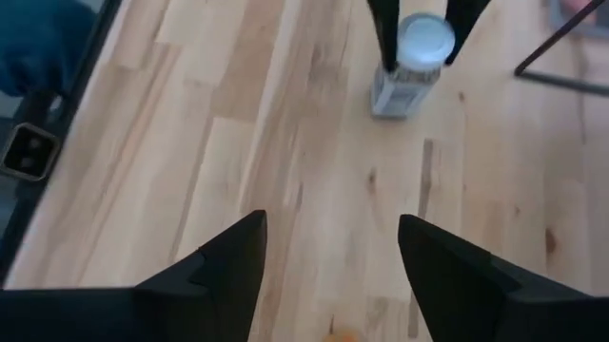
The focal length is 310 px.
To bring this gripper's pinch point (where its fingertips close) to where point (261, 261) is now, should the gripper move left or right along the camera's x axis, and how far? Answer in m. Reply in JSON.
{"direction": "left", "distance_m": 0.024}

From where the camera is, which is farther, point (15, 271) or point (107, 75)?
point (107, 75)

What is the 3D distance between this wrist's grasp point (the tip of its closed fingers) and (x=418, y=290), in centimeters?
3.3

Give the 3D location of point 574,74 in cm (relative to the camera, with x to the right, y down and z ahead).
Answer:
(31.5, -11.6, 35.9)

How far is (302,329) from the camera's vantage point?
0.28 meters

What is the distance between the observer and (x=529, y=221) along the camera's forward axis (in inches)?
12.28

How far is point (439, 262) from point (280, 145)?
253 mm

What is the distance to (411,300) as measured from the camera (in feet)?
0.94

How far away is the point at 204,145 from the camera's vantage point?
1.037ft

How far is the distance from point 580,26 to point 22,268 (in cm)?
65.4

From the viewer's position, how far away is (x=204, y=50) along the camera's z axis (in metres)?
0.34

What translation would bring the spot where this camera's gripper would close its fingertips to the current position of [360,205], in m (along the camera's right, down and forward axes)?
(0.044, 0.013, 0.199)

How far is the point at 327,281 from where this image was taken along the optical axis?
0.29 metres

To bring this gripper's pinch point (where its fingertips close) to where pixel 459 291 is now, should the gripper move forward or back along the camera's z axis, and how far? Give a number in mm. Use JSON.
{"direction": "back", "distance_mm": 37}

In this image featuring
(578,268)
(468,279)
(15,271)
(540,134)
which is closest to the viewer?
(468,279)

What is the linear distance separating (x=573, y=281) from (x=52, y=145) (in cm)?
52.1

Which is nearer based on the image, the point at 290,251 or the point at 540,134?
the point at 290,251

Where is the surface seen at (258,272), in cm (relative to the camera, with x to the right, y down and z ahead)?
(-1.4, 2.9, 9.2)

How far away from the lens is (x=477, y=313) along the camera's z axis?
0.217 ft

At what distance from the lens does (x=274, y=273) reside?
0.946 ft

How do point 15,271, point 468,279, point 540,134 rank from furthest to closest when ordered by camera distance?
point 540,134, point 15,271, point 468,279

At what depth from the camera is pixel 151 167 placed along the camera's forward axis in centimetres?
30.8

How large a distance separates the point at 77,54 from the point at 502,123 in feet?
1.57

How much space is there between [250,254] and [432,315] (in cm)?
5.3

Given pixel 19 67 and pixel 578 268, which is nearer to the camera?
pixel 578 268

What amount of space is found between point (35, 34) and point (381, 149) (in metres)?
0.41

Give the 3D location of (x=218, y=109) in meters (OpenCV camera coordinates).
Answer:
(-0.093, -0.068, 0.327)
